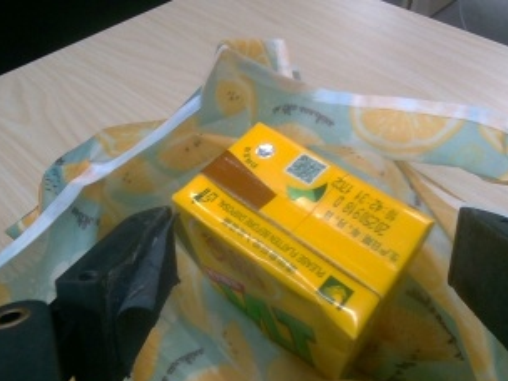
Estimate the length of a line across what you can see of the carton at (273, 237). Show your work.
Physical size ≈ 6.4 cm
Opposite edges: (185, 187), (384, 300)
Size in the image = √((384 - 185)² + (300 - 187)²) = 229 px
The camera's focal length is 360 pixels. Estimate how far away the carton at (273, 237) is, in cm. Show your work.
Depth = focal length × physical size / size in the image = 360 × 6.4 / 229 = 10.1 cm
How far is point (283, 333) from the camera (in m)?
0.118
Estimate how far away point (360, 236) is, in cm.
9.6
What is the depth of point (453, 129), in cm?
17.1
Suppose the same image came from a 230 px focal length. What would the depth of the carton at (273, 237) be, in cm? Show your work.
Depth = focal length × physical size / size in the image = 230 × 6.4 / 229 = 6.4 cm
